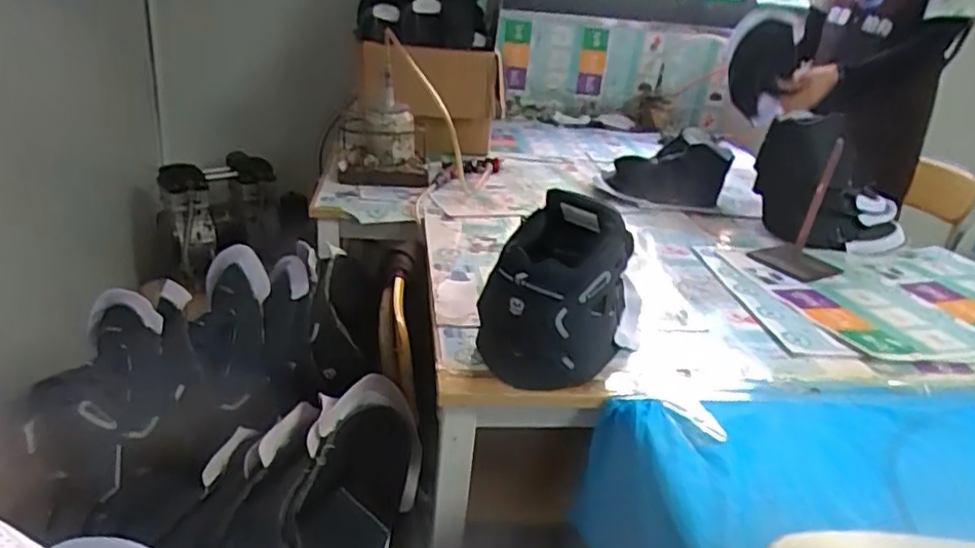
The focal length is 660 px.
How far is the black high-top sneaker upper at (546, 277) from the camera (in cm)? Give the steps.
Edge pixels: (554, 188), (554, 389)
Real size ≈ 23.1 cm
Size in the image = 389 − 188 = 201 px
Distance from the camera = focal length × real size / size in the image = 660 × 23.1 / 201 = 75.9 cm
